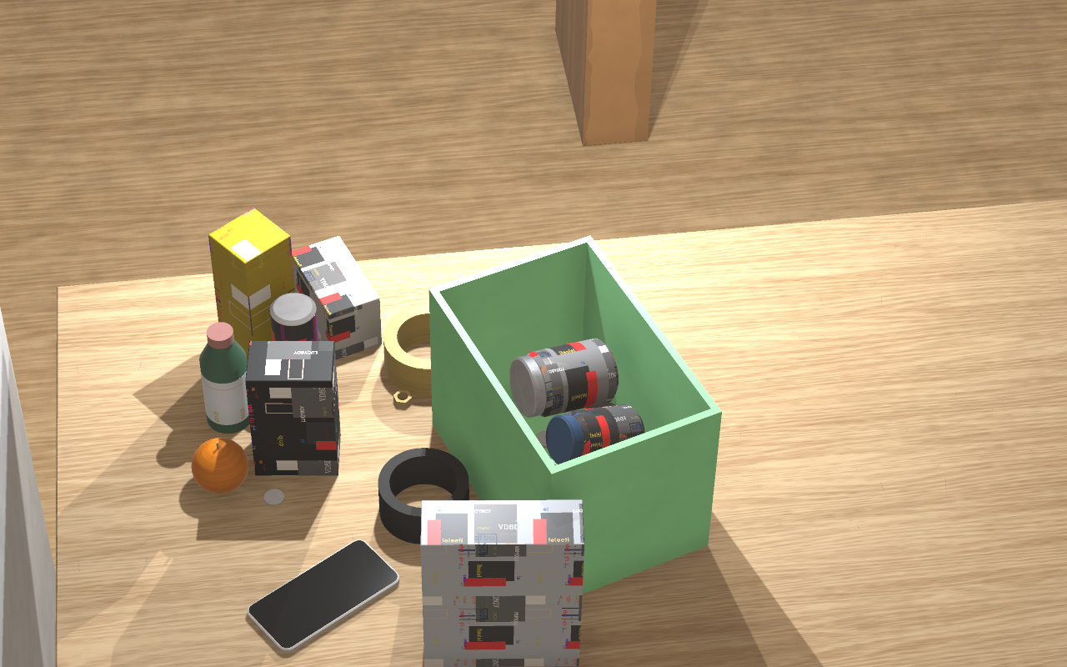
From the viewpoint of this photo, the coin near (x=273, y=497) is 2.6 m away.
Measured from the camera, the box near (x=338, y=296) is 2.8 m away.
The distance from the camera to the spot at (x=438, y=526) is 2.4 m.
